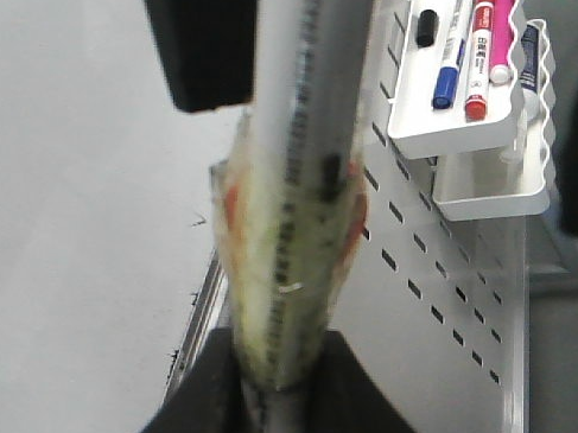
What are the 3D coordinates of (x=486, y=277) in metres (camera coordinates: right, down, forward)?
(0.186, 0.057, 0.561)

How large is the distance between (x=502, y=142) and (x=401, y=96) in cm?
8.7

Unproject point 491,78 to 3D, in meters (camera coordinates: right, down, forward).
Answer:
(0.147, -0.100, 0.429)

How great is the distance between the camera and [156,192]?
228 mm

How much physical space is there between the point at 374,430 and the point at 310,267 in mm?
25

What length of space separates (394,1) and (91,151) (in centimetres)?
35.4

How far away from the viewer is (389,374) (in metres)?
0.378

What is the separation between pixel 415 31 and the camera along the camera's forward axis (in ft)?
1.642

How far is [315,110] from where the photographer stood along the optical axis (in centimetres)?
7.7

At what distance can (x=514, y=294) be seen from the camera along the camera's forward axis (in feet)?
2.028

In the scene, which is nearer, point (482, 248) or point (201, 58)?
point (201, 58)

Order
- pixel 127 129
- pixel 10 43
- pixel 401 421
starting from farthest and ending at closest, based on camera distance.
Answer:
1. pixel 127 129
2. pixel 10 43
3. pixel 401 421

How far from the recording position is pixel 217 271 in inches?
9.82

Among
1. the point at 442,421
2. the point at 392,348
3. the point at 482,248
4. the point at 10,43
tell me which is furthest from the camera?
the point at 482,248

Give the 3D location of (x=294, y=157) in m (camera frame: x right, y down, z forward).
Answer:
(0.001, -0.008, 0.081)

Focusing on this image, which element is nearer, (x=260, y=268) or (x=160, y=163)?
(x=260, y=268)

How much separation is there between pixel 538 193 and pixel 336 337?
1.246 feet

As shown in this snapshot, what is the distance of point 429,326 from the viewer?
17.30 inches

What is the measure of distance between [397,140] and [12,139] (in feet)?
0.962

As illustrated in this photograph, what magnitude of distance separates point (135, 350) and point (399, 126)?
285 millimetres

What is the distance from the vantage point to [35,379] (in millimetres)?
179

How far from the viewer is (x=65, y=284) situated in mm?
191

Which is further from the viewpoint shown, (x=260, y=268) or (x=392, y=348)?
(x=392, y=348)
